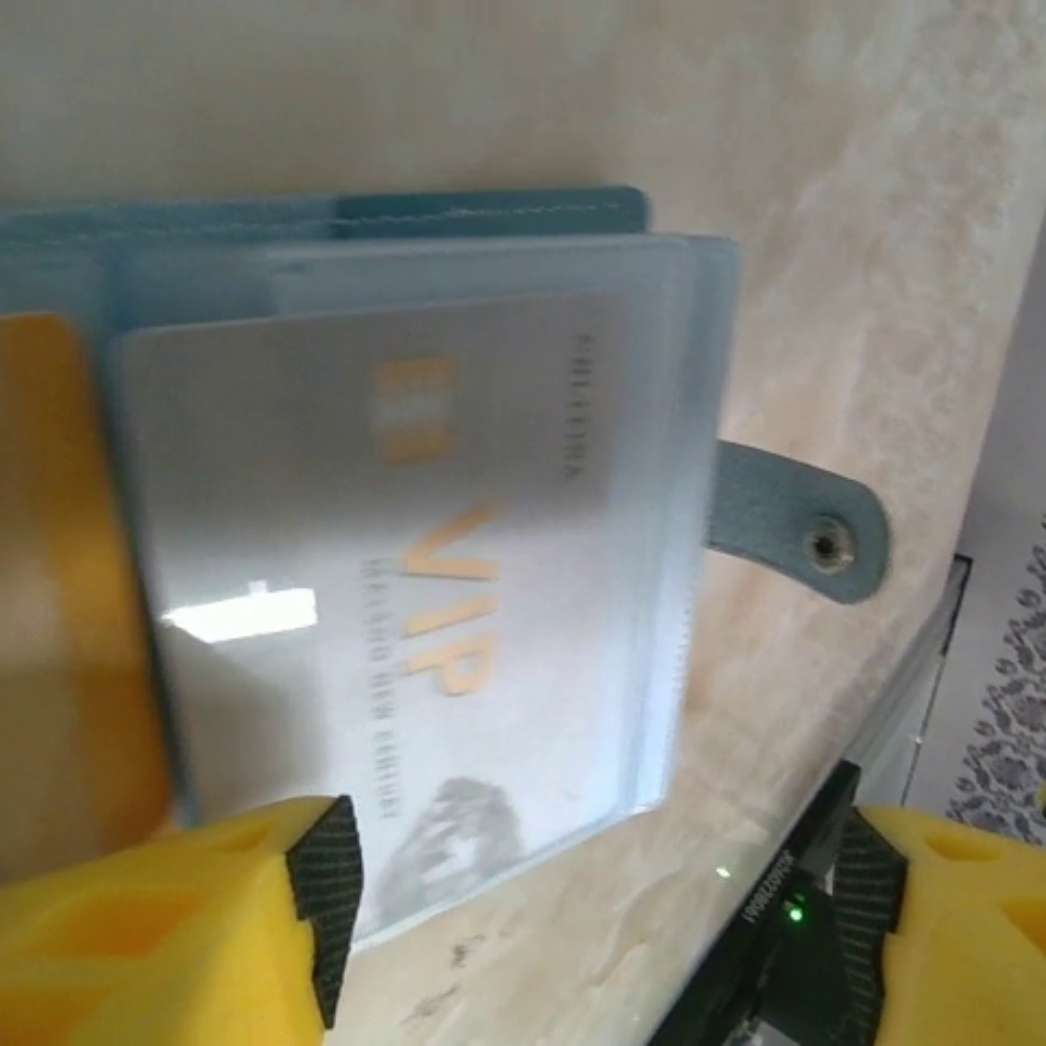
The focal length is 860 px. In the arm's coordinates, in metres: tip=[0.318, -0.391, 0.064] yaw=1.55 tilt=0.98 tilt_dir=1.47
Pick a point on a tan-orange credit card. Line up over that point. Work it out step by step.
Tan-orange credit card: pixel (35, 746)
Where the gripper would land: (415, 740)
Gap right in the image ≈ -0.034 m
Gap up in the image ≈ 0.020 m
Image right, in the arm's axes = (cos(yaw), sin(yaw)) = (cos(1.55), sin(1.55)) = (0.021, 1.000)
Image up, in the arm's axes = (-sin(yaw), cos(yaw)) = (-1.000, 0.021)
Move = gap right × image right + gap up × image up = -0.034 × (0.021, 1.000) + 0.020 × (-1.000, 0.021) = (-0.021, -0.034) m
Target = tip + move = (0.318, -0.391) + (-0.021, -0.034) = (0.297, -0.425) m
Distance to move = √((-0.021)² + (-0.034)²) = 0.040 m
Lined up already (within 0.02 m)? 0.040 ≥ 0.02, so no
